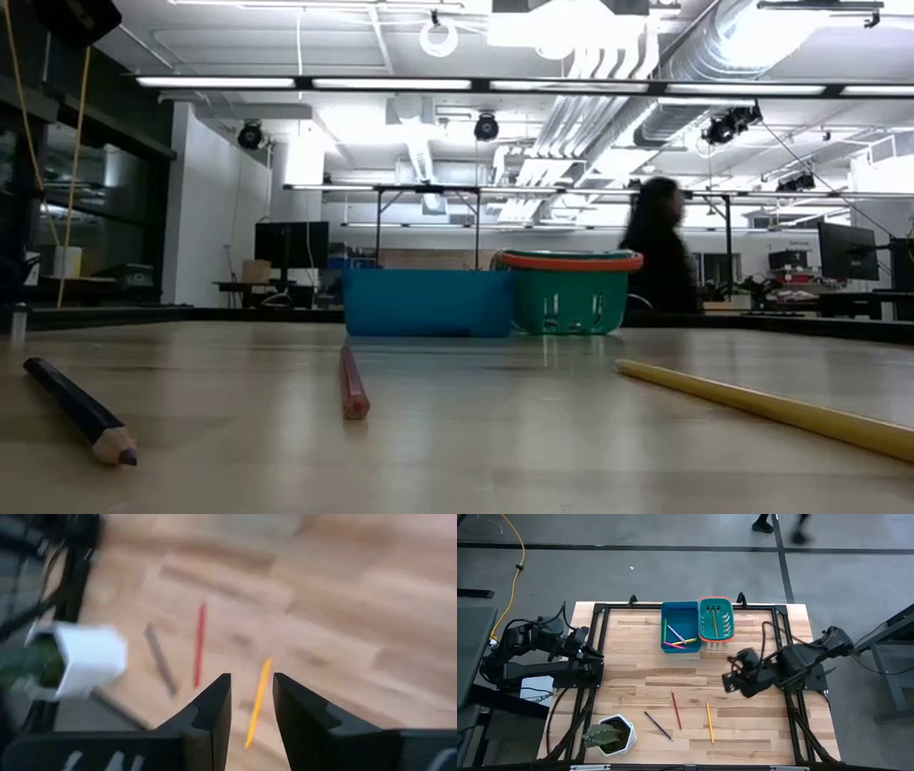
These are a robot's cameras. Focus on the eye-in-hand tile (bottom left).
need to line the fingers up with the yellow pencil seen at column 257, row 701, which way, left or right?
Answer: right
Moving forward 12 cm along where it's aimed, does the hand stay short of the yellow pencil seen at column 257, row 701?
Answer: yes
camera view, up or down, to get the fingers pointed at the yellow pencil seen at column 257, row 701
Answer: down
